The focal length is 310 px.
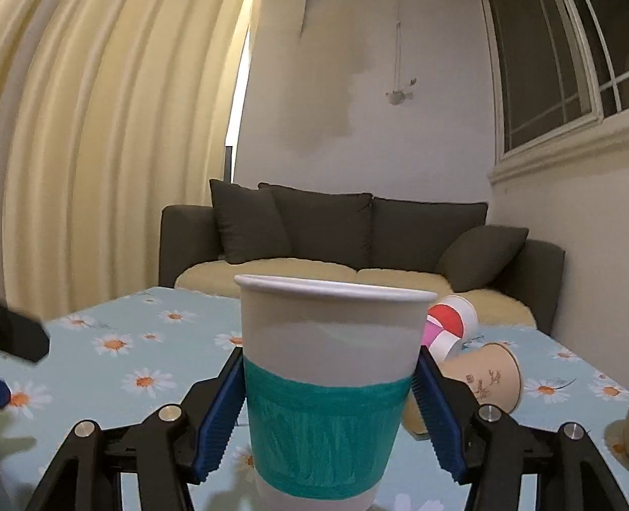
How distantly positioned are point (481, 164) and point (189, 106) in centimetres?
147.2

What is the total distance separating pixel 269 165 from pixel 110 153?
35.09 inches

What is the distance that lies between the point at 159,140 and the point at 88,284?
2.132ft

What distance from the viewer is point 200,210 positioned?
105.3 centimetres

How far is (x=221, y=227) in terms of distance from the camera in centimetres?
110.5

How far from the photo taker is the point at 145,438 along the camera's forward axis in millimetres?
60

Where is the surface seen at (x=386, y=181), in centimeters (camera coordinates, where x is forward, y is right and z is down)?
(149.4, 35.6, -37.4)

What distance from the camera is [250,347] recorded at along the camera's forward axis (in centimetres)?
8.9

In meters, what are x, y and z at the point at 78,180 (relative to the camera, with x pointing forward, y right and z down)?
(0.734, -0.731, -0.246)

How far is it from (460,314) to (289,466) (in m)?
0.346

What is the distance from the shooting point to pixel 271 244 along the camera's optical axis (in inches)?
48.23

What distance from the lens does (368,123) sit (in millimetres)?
1486

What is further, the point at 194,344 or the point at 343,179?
the point at 343,179

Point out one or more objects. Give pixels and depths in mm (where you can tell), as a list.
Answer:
- teal band (329,396)
- daisy tablecloth (129,345): 309 mm
- sofa (357,254): 1361 mm

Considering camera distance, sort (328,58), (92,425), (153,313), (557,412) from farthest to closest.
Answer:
(328,58), (153,313), (557,412), (92,425)

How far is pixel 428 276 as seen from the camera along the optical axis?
113.3cm

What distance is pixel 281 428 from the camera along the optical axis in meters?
0.084

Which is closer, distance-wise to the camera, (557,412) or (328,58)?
(557,412)
